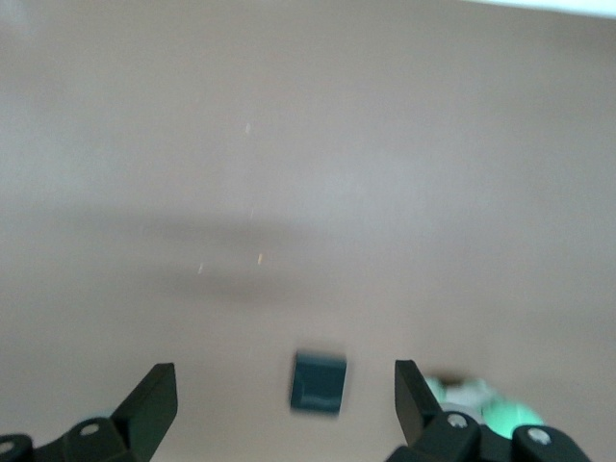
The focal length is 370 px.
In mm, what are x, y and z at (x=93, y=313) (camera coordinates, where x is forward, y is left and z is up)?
(520, 305, -114)

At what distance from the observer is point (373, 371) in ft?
1.742

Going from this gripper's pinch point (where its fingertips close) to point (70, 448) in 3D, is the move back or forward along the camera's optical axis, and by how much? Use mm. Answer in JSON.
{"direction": "back", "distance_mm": 68}

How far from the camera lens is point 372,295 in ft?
1.711

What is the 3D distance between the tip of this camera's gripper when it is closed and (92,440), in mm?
81

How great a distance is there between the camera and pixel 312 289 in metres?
0.520

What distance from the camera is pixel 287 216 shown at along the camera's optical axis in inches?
20.11

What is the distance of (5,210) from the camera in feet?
1.663

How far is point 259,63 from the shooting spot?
49.4 cm

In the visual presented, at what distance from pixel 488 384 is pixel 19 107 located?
75.5cm

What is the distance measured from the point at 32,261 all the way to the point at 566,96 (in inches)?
30.18

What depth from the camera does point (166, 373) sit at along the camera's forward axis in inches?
5.47

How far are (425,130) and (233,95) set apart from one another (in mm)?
263

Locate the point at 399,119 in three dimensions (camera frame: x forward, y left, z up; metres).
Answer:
(0.500, -0.121, 0.152)

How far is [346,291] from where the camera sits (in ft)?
1.709

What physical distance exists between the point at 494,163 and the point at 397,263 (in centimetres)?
18.9

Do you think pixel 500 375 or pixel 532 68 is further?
pixel 500 375

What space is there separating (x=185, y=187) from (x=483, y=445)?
0.477m

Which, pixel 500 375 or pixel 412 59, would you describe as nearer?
pixel 412 59

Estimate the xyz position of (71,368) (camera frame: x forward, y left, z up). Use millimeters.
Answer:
(526, 340, -194)

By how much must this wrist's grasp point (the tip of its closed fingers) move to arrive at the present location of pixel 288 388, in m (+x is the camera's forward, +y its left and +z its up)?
(0.368, 0.021, -0.164)

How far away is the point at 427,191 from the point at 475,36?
21.4 centimetres

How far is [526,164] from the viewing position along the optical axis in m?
0.506

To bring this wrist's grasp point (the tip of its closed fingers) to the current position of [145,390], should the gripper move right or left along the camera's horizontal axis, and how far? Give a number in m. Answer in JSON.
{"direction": "left", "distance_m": 0.045}
